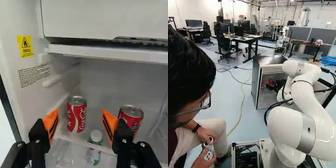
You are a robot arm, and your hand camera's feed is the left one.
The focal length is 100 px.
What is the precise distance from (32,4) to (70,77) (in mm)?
229

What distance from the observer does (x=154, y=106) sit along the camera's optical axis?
457 millimetres

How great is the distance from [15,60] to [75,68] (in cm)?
25.8

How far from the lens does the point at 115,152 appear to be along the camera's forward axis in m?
0.119

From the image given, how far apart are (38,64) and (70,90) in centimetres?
20.0

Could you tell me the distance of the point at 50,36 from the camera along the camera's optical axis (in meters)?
0.198

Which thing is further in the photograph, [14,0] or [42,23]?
[42,23]

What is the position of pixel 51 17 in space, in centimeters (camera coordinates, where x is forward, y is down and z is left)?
(18.6, -11.0, 5.4)

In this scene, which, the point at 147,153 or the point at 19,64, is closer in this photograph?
the point at 147,153

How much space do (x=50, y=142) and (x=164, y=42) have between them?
0.718 feet

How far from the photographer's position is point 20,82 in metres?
0.175

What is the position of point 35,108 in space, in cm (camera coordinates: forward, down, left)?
(21.6, 5.4, 10.4)

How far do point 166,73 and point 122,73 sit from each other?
0.156 metres

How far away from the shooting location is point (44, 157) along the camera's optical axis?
9.5cm

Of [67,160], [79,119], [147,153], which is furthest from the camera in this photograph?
[67,160]

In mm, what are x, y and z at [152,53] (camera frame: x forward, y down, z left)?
(172, -48, -108)

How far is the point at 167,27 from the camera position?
15.3 cm

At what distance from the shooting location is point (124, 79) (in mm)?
463

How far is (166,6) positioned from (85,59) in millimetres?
345

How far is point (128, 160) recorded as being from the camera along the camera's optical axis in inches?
3.69

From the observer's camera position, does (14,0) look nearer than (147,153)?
No

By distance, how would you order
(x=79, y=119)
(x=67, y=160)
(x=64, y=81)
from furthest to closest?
(x=67, y=160)
(x=64, y=81)
(x=79, y=119)

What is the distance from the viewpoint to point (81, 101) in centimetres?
28.8
